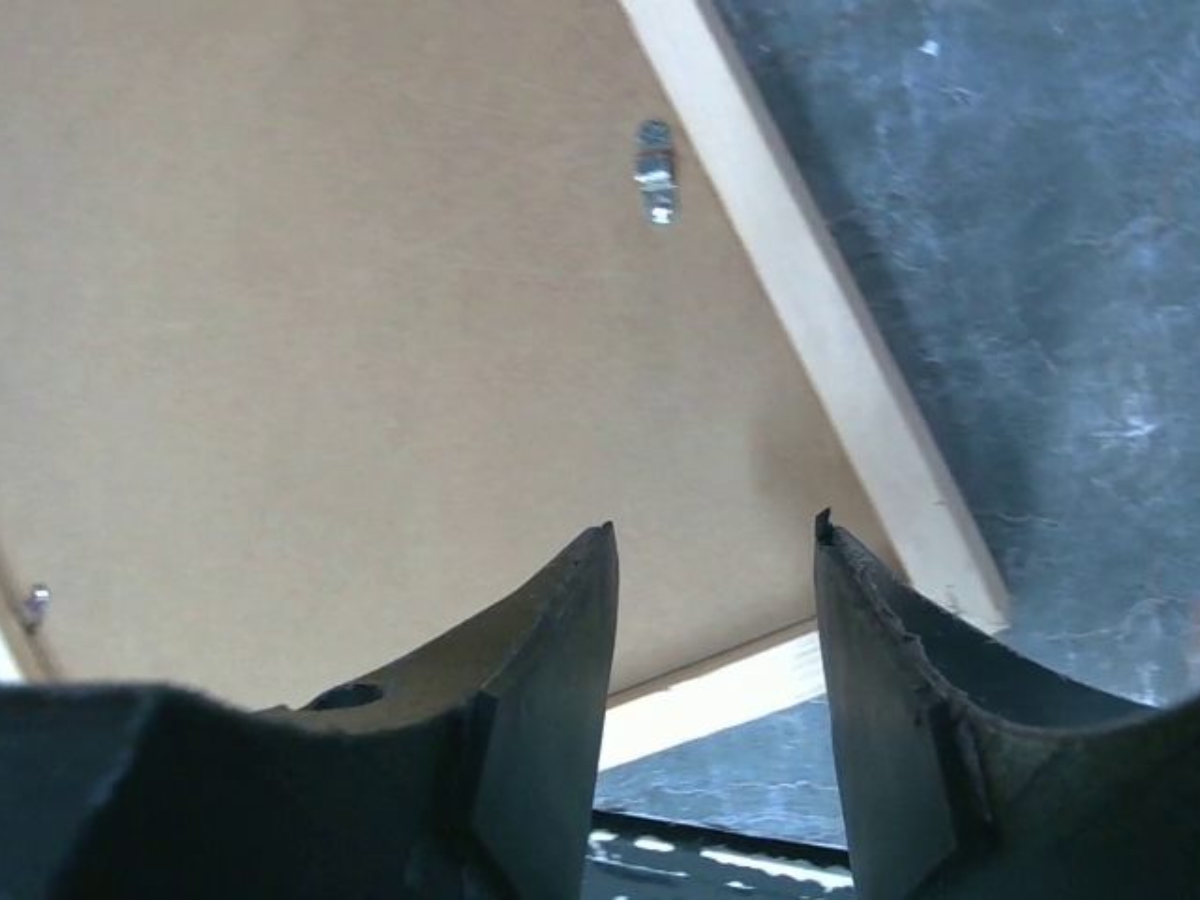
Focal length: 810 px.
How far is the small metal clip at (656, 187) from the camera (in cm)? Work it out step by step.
True size: about 2.4 cm
Edge pixels: (656, 120), (656, 224)
Apparent size = 224 - 120 = 104 px
Depth = focal length * true size / apparent size = 810 * 2.4 / 104 = 18.7 cm
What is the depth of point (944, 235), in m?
0.17
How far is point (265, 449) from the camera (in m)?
0.25
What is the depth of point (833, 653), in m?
0.12
